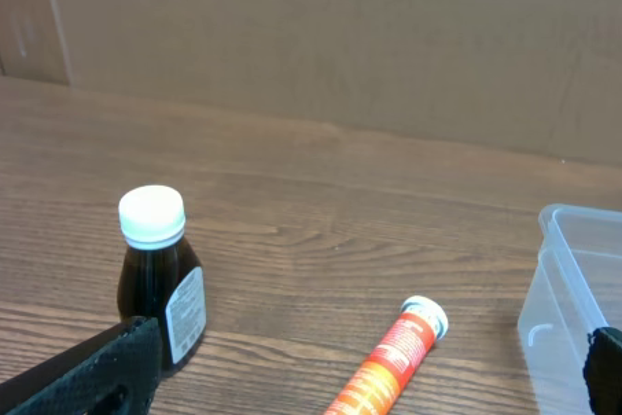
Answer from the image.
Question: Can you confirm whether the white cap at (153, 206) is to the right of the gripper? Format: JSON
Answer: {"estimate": false}

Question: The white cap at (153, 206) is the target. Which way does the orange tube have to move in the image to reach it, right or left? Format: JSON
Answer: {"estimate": "left"}

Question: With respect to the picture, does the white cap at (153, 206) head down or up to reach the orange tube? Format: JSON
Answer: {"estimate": "down"}

